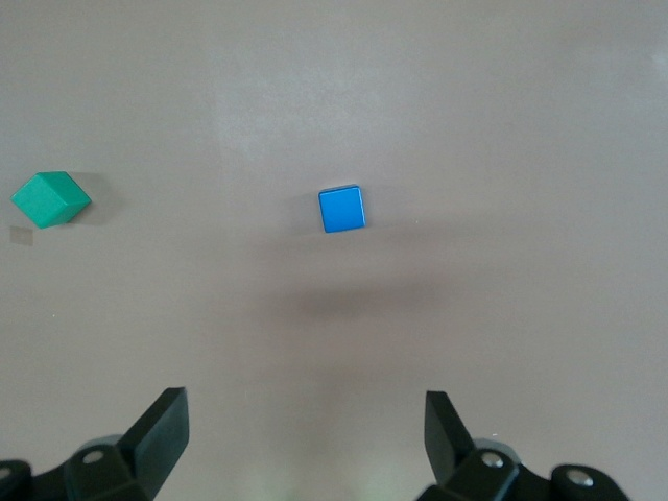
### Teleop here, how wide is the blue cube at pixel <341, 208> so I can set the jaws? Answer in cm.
around 4.9 centimeters

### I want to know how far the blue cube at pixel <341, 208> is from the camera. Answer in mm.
around 488 millimeters

